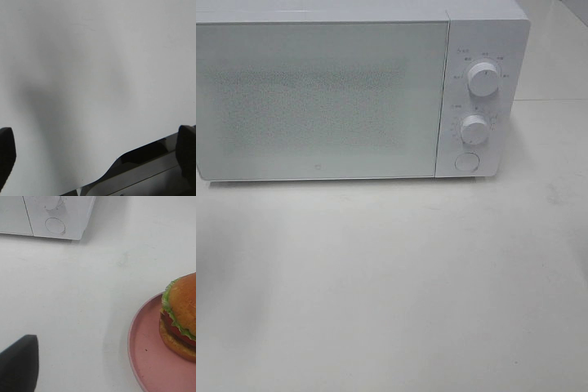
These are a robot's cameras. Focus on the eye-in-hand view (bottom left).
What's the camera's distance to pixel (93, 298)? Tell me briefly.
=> Depth: 45.3 cm.
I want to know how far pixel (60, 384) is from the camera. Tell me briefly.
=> It's about 36.4 cm away.
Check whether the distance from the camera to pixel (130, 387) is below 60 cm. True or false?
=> True.
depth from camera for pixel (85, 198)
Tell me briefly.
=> It's about 51.8 cm away.
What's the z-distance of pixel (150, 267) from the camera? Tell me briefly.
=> Estimated at 49.2 cm.
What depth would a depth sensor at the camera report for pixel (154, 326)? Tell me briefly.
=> It's 40.3 cm away.
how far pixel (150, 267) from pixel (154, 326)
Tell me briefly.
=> 13.2 cm
